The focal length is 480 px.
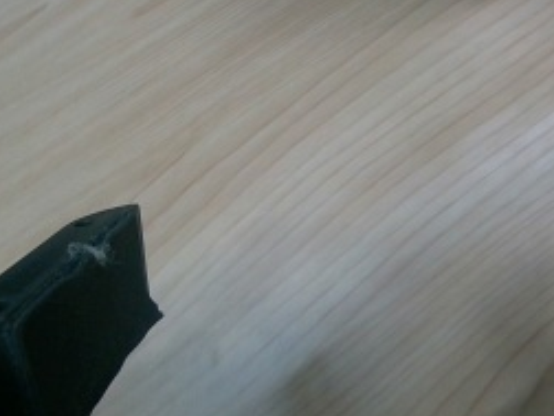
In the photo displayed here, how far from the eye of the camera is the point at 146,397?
0.14 metres

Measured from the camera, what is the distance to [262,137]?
16.7cm

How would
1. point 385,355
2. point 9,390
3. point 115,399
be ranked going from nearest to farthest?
point 9,390 < point 385,355 < point 115,399

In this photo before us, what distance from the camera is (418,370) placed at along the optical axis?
114 millimetres

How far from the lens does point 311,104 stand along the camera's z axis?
166mm

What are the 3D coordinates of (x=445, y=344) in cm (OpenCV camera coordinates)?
(4.2, 3.4, 11.4)

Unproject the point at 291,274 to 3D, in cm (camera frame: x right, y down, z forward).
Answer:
(0.4, 1.9, 13.9)

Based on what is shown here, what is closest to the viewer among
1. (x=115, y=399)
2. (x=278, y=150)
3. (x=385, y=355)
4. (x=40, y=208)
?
(x=385, y=355)

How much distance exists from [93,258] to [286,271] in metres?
0.07

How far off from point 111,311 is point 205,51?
14.1 cm

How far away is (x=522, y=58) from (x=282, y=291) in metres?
0.10

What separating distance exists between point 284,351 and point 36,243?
4.09 inches

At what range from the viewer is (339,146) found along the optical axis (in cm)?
15.4

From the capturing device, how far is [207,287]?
147 millimetres

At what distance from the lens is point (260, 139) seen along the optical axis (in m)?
0.17

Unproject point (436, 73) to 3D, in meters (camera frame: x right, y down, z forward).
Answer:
(0.053, -0.044, 0.154)

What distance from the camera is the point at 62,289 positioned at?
7.1 centimetres

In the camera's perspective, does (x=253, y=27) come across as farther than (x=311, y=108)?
Yes

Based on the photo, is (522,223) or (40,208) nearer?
(522,223)

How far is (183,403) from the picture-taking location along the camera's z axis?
132mm

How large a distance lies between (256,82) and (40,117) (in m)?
0.10

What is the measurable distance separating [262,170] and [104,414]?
8.6cm

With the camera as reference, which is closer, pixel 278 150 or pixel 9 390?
pixel 9 390
